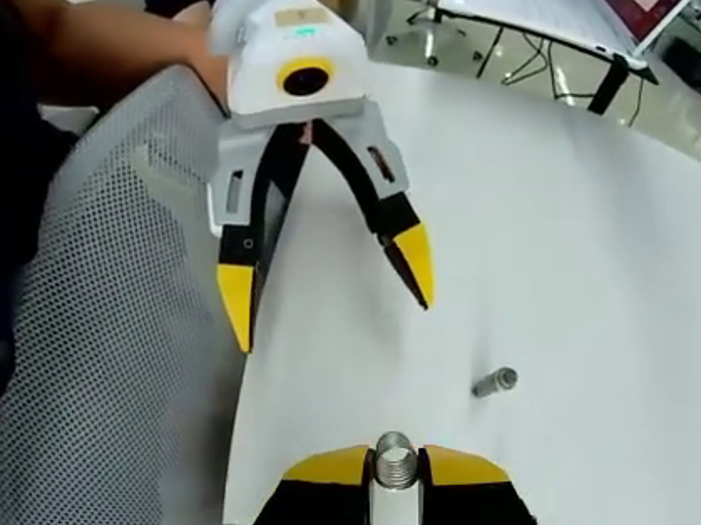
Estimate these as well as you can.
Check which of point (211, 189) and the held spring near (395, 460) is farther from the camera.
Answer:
Point (211, 189) is the farther one.
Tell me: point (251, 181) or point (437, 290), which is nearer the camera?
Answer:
Going with point (251, 181).
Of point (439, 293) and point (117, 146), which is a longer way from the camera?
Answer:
Point (439, 293) is more distant.
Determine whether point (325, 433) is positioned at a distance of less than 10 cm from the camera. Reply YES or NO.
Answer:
NO
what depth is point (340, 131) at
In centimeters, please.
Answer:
Roughly 20.0 cm from the viewpoint.
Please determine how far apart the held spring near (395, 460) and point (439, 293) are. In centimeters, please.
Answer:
19.5 cm or so.
